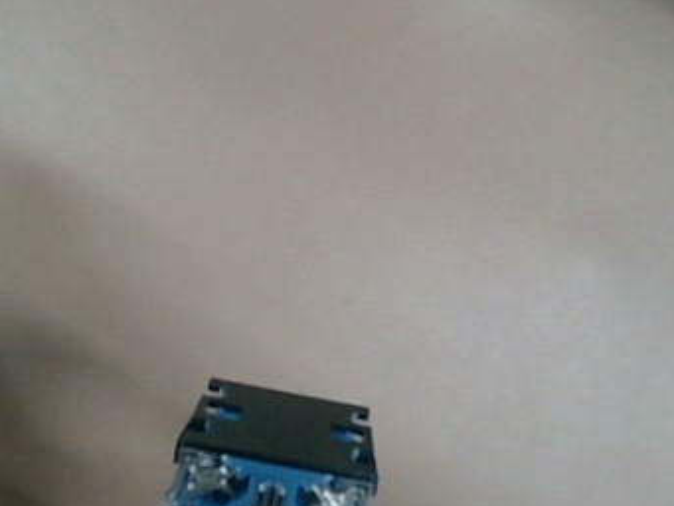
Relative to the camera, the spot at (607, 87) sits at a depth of 0.495 m.
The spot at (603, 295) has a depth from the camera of 0.473 m.
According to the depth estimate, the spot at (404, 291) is 0.489 m from the camera.
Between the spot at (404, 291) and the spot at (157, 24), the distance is 0.253 m.
